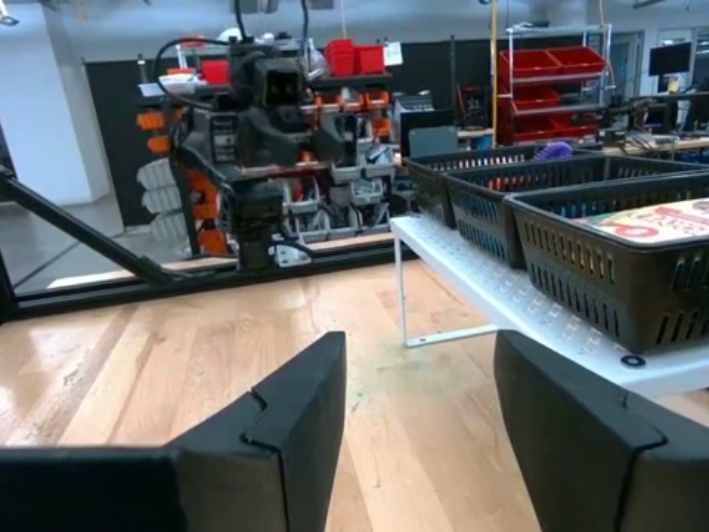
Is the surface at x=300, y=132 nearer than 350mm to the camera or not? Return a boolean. false
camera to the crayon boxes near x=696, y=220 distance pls Somewhere near 215mm.
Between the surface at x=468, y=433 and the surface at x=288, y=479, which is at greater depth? the surface at x=468, y=433
